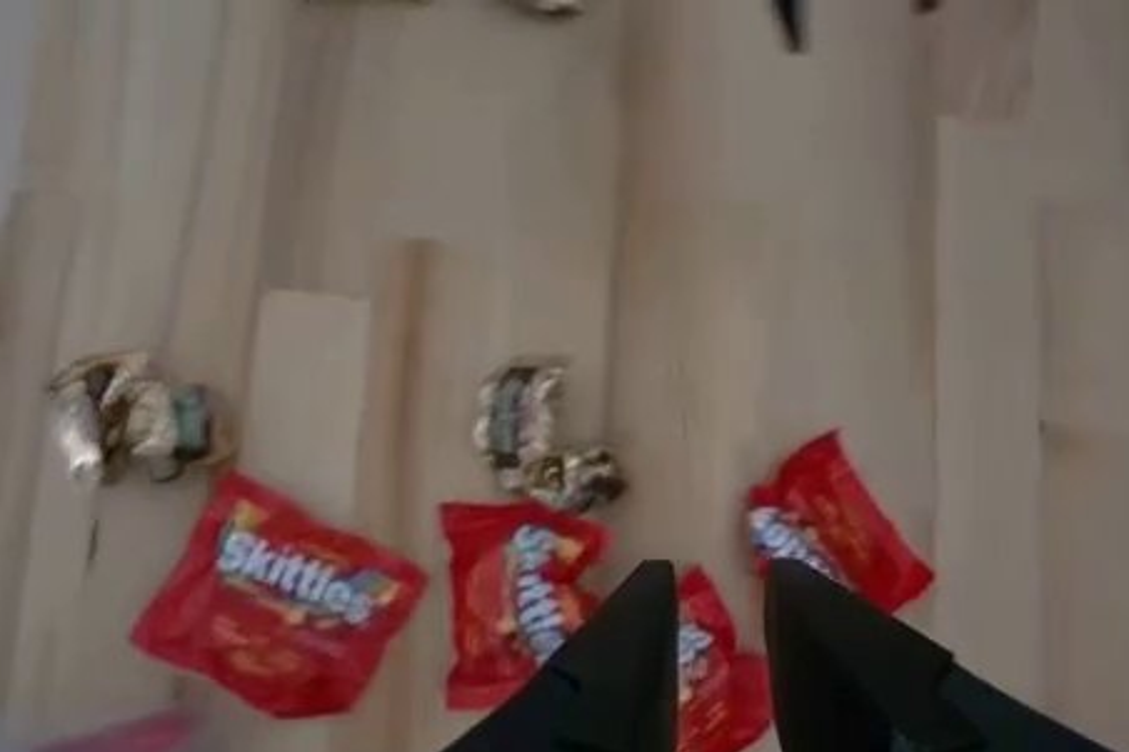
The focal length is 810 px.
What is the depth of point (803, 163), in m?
0.342
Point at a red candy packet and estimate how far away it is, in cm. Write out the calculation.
Pixel: (276, 613)
Opposite edges: (182, 557), (380, 659)
Size in pixels = sqrt((380 - 182)^2 + (659 - 557)^2) = 223 px
Actual size: about 8.0 cm
Distance from the camera = focal length * actual size / size in pixels = 810 * 8.0 / 223 = 29.1 cm
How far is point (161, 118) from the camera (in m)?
0.315
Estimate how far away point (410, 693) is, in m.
0.299
